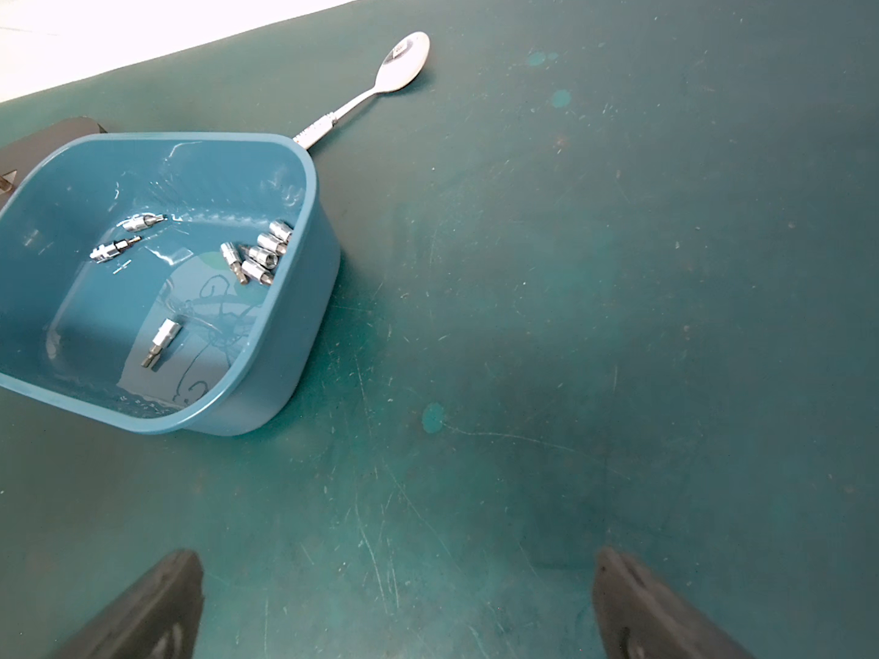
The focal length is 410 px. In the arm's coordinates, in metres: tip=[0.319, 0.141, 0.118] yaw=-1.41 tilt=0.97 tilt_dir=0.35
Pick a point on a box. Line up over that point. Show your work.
Box: at (299, 340)
Going straight down, the gripper lands at: (447, 579)
Gap right in the image ≈ -0.072 m
Gap up in the image ≈ 0.110 m
Image right, in the arm's axes = (cos(yaw), sin(yaw)) = (cos(-1.41), sin(-1.41)) = (0.160, -0.987)
Image up, in the arm's axes = (-sin(yaw), cos(yaw)) = (0.987, 0.160)
Move = gap right × image right + gap up × image up = -0.072 × (0.160, -0.987) + 0.110 × (0.987, 0.160) = (0.097, 0.089) m
New position = tip + move = (0.319, 0.141) + (0.097, 0.089) = (0.416, 0.230) m
Distance to move = √(0.097² + 0.089²) = 0.132 m
Lined up before the move (within 0.02 m)? 0.132 ≥ 0.02, so no
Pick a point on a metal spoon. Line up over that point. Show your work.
Metal spoon: at (382, 81)
Going straight down, the gripper lands at: (447, 579)
Gap right in the image ≈ -0.029 m
Gap up in the image ≈ 0.331 m
Image right, in the arm's axes = (cos(yaw), sin(yaw)) = (cos(-1.41), sin(-1.41)) = (0.160, -0.987)
Image up, in the arm's axes = (-sin(yaw), cos(yaw)) = (0.987, 0.160)
Move = gap right × image right + gap up × image up = -0.029 × (0.160, -0.987) + 0.331 × (0.987, 0.160) = (0.322, 0.082) m
New position = tip + move = (0.319, 0.141) + (0.322, 0.082) = (0.641, 0.223) m
Distance to move = √(0.322² + 0.082²) = 0.332 m
Lined up before the move (within 0.02 m)? 0.332 ≥ 0.02, so no
